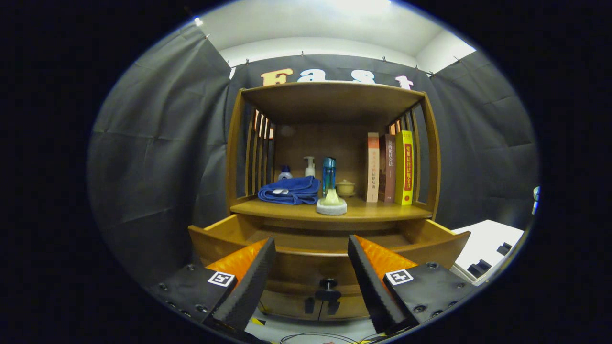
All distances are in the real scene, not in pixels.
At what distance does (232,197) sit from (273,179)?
333 mm

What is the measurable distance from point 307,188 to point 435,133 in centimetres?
43.0

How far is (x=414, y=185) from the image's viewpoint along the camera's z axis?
419mm

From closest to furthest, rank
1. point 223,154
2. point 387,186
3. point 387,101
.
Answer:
point 387,101 < point 387,186 < point 223,154

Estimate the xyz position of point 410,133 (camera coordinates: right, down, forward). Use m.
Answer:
(0.338, -0.175, 0.432)

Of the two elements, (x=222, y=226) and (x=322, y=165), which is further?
(x=322, y=165)

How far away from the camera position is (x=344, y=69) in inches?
44.78

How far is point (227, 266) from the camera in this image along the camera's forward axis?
0.082 metres

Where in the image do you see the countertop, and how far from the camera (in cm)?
(382, 211), 37.0 cm

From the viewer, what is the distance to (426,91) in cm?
104.2

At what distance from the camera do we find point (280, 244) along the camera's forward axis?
407 millimetres

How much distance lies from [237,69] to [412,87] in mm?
1899

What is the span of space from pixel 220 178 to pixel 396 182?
1064 mm

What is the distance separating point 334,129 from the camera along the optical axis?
0.700m

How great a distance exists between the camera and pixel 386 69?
111.8cm

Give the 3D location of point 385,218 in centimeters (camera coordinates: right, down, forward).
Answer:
(17.6, 10.7, 32.7)

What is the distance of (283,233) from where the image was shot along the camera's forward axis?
1.609ft

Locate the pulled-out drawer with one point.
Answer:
(330, 251)

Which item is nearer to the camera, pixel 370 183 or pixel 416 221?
pixel 416 221
